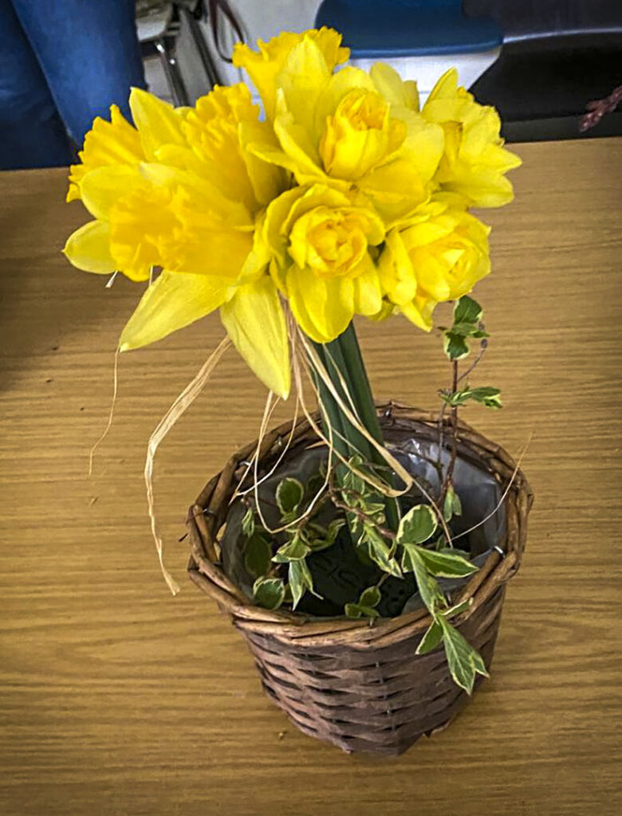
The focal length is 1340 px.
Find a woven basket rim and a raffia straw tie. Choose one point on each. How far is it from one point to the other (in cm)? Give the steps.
Woven basket rim: pixel (344, 626), depth ~ 61.9 cm
Raffia straw tie: pixel (159, 437), depth ~ 62.4 cm
Difference in the image plane ~ 12.3 cm
Depth difference = 62.4 - 61.9 = 0.5 cm
Straight-line distance = sqrt(difference in the image plane**2 + depth difference**2) = sqrt(12.3**2 + 0.5**2) = 12.3 cm
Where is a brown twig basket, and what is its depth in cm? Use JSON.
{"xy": [359, 653], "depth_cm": 63.7}
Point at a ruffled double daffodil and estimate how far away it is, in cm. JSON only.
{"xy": [184, 222], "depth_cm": 52.7}
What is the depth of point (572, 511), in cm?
84.2
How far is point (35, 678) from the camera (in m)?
0.81
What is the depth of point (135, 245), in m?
0.53
